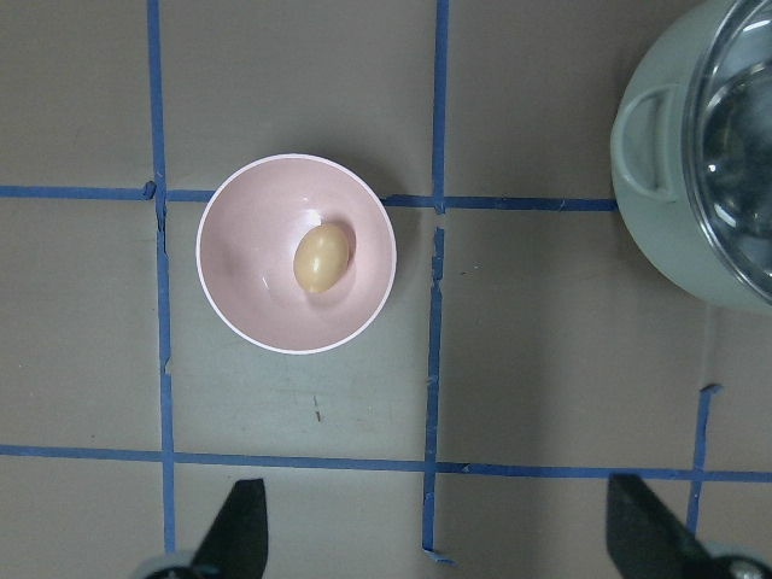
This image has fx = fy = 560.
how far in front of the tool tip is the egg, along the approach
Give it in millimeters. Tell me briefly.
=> About 290 mm along the axis.
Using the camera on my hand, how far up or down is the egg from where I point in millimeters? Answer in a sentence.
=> That's 46 mm up, gripper frame.
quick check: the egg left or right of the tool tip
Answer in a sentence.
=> I'd say left.
